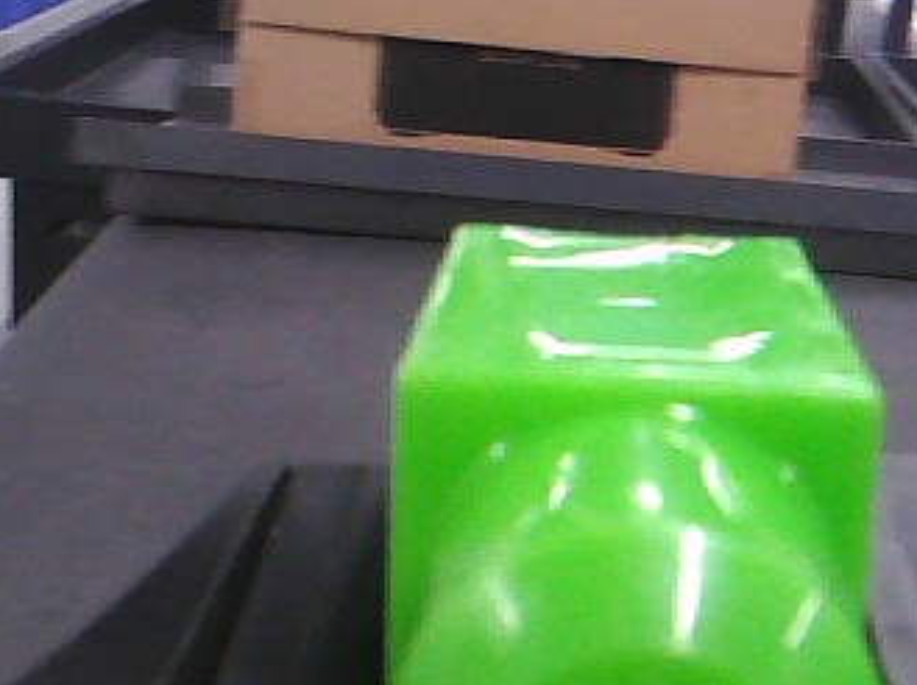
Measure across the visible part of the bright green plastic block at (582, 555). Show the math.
Real size ≈ 3.1 cm
Endpoints: (388, 555), (871, 555)
Size in pixels = 871 - 388 = 483 px
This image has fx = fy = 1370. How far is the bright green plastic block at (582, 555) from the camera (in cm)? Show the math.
Depth = focal length · real size / size in pixels = 1370 · 3.1 / 483 = 8.8 cm
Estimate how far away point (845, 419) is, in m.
0.090
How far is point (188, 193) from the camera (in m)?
1.058
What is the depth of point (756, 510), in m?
0.083
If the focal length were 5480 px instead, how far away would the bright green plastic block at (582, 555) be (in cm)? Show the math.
Depth = focal length · real size / size in pixels = 5480 · 3.1 / 483 = 35.2 cm
